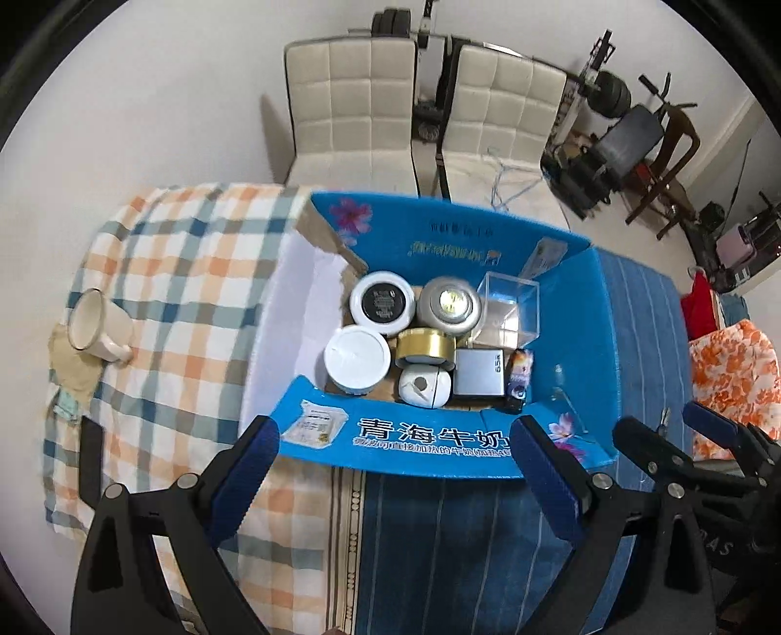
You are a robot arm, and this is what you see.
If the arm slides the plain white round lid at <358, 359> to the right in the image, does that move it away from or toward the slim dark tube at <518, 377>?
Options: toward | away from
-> toward
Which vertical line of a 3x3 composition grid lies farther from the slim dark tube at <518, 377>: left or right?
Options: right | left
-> left
